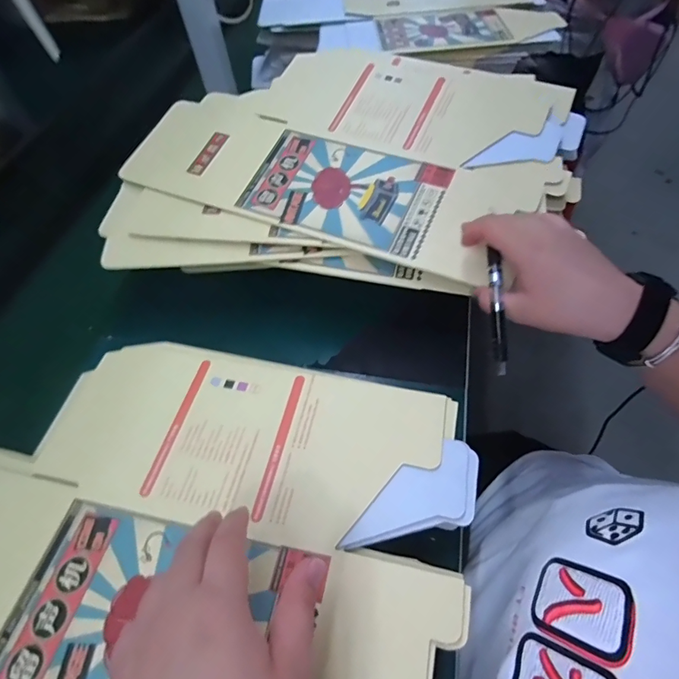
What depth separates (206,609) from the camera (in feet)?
0.666

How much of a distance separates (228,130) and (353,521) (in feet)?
1.566

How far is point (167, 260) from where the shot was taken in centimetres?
47.4

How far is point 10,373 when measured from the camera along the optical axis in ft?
1.844

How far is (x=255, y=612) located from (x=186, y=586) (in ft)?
0.315

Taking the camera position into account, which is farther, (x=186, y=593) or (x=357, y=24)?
(x=357, y=24)

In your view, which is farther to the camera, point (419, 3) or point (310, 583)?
point (419, 3)

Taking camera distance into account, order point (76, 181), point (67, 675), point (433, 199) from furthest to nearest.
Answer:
point (76, 181)
point (433, 199)
point (67, 675)

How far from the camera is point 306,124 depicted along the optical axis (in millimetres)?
526

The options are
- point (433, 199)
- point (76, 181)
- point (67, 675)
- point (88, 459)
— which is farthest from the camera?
point (76, 181)

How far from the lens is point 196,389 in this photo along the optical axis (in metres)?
0.407

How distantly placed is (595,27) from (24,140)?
123.2 centimetres

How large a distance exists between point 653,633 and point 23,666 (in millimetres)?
375

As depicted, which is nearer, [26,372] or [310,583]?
[310,583]

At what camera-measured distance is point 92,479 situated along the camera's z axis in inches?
14.10

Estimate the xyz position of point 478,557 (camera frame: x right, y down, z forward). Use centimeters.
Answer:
(12.3, 19.4, 38.1)

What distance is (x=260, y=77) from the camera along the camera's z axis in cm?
85.1

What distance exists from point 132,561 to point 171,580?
4.49 inches

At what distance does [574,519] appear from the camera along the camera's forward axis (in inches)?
10.92

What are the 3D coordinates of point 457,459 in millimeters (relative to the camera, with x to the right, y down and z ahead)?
(99, 100, 358)

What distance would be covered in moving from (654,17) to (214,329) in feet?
3.800

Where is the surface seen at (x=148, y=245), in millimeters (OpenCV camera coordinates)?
(-214, -105, 480)

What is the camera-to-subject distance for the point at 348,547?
32.0 centimetres
